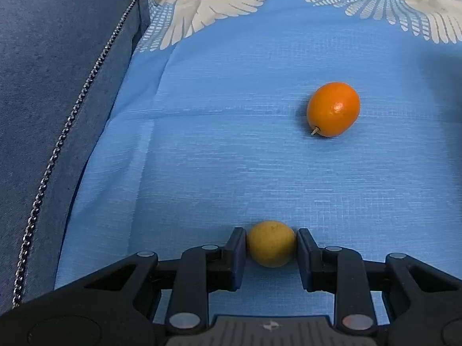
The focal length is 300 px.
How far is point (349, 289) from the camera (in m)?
0.075
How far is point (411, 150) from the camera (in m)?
0.209
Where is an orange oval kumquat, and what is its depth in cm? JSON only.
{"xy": [332, 109], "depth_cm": 19.7}
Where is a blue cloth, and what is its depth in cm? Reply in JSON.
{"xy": [241, 136], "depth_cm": 21.9}
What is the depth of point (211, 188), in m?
0.199
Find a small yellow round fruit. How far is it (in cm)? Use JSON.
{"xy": [271, 243], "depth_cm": 14.1}
